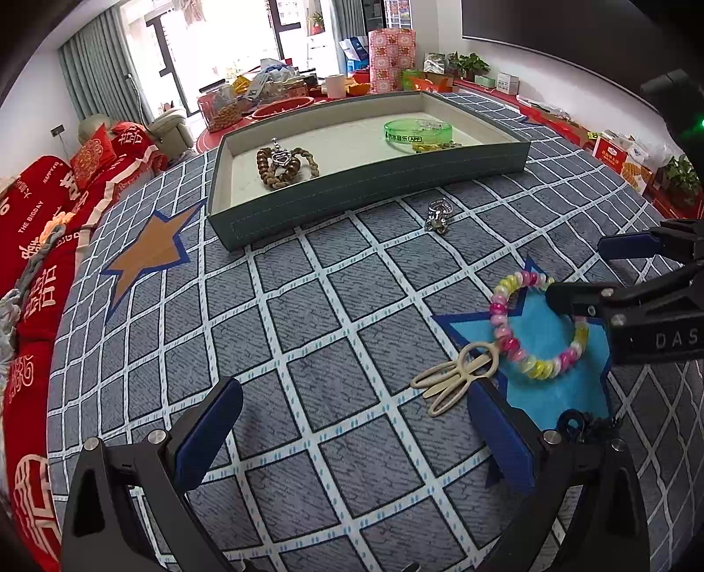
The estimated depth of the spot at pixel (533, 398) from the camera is 106 mm.
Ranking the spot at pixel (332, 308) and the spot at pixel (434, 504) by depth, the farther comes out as the spot at pixel (332, 308).
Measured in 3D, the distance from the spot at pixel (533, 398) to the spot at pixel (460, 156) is 181 mm.
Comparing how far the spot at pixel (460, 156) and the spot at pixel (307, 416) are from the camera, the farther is the spot at pixel (460, 156).
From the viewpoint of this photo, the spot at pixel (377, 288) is 153 mm away.
